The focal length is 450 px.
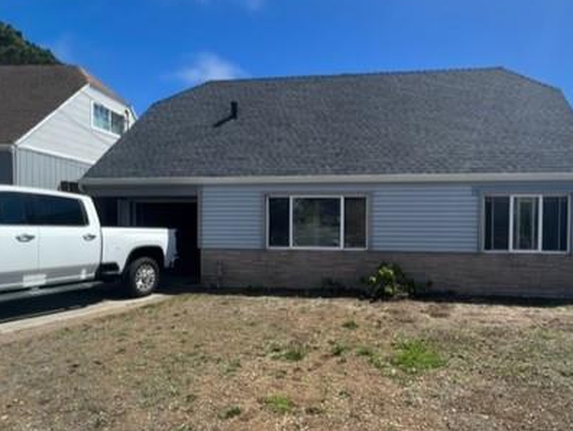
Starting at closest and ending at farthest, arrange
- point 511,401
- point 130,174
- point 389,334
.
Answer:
point 511,401 → point 389,334 → point 130,174

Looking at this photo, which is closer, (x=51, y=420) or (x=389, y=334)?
(x=51, y=420)

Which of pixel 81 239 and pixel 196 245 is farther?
pixel 196 245

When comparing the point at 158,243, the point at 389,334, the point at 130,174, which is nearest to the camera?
the point at 389,334

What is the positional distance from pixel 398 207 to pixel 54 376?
818cm

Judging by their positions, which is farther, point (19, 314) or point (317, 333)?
point (19, 314)

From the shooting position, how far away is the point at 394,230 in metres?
11.3

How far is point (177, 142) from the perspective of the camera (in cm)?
1483

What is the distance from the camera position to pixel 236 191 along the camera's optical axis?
12545 millimetres

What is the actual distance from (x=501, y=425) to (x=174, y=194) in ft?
36.2

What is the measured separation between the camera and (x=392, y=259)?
11209 mm

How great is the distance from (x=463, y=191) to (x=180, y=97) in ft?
37.2

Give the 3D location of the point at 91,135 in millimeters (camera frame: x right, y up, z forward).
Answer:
(-7247, 3024, 18881)

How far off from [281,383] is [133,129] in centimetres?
1311

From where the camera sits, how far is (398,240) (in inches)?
442

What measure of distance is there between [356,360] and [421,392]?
1.32 meters

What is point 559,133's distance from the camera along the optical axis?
11.4 meters

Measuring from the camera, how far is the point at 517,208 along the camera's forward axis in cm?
1036

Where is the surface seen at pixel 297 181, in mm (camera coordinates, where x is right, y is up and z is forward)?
(343, 874, 11932)

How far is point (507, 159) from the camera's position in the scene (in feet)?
34.9

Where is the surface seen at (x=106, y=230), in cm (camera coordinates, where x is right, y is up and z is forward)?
(-370, -34, 1025)

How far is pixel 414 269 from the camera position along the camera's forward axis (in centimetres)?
1106

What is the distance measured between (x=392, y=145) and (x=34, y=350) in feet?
30.6
